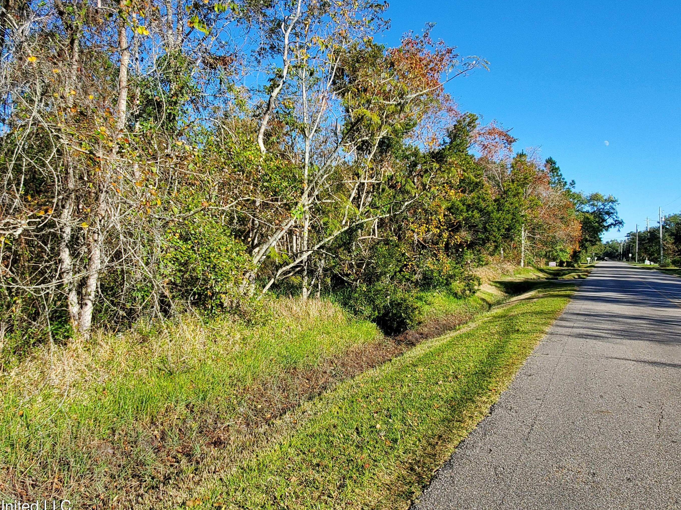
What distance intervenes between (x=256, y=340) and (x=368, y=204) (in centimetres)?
636

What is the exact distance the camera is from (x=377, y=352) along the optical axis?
406 inches

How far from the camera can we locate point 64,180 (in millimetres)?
5681

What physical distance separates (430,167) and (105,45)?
10956 mm

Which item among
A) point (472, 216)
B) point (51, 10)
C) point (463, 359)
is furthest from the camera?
point (472, 216)

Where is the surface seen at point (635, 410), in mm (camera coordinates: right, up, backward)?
(3551, -1876, -4890)

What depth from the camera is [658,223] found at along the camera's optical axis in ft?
225

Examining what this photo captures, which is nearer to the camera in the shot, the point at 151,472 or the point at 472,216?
the point at 151,472

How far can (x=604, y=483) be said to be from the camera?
3.40 meters

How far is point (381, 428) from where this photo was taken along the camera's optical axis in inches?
182

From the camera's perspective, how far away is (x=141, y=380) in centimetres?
591

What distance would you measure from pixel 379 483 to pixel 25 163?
602cm

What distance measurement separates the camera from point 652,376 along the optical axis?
6.22 metres

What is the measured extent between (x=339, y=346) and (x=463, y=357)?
3.31m

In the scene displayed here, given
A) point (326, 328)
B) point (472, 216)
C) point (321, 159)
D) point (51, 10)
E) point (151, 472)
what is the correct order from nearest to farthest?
point (151, 472), point (51, 10), point (326, 328), point (321, 159), point (472, 216)

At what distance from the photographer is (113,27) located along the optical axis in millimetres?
6293

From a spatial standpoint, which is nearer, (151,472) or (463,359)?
(151,472)

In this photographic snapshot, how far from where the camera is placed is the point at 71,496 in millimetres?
3797

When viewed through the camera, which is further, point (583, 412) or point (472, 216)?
point (472, 216)

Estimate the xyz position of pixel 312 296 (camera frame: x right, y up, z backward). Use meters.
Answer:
(-0.93, -1.36, -13.03)

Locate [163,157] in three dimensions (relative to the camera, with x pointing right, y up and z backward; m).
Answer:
(-2.67, 1.46, -5.89)

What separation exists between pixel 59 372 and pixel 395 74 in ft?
36.5

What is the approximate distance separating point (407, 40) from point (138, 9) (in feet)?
42.4
